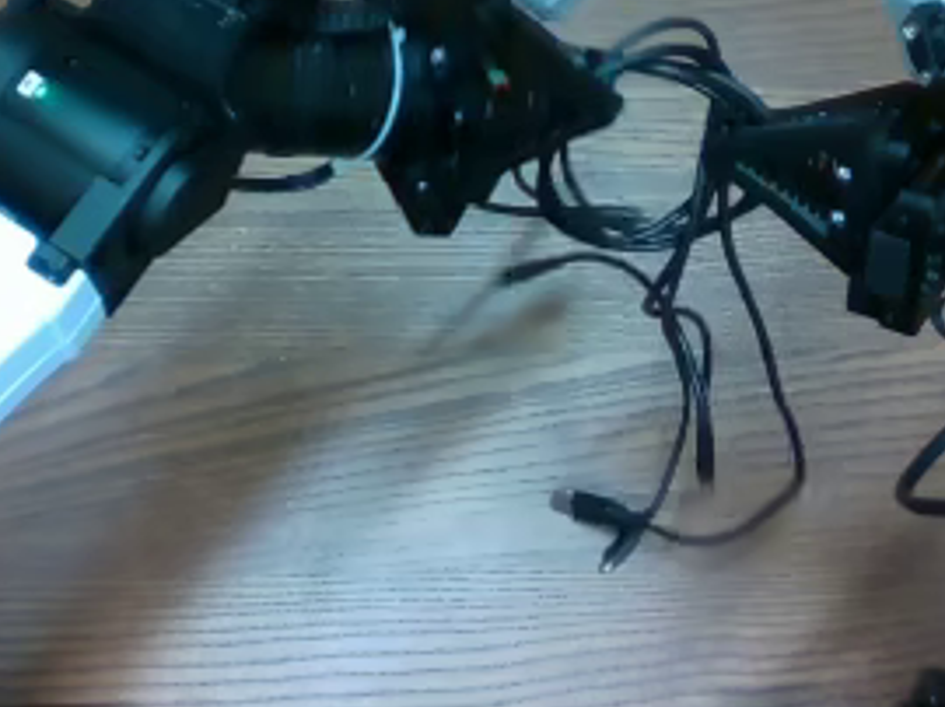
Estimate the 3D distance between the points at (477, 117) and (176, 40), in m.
0.111
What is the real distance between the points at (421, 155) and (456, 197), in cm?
2.3
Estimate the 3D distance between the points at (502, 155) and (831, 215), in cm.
14.2
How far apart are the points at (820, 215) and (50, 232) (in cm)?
33.8
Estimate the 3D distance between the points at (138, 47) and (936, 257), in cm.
30.5
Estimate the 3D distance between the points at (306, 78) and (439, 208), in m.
0.069
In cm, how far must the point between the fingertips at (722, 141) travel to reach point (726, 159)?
0.8
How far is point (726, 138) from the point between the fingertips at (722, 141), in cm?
0.9
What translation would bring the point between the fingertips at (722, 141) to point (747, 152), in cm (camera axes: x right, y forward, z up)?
0.7, -1.4, -0.4
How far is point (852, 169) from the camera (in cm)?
60.2
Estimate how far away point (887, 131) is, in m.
0.596
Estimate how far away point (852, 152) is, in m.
0.597
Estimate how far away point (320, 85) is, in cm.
52.9
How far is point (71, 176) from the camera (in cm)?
44.0
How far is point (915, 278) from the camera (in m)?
0.575
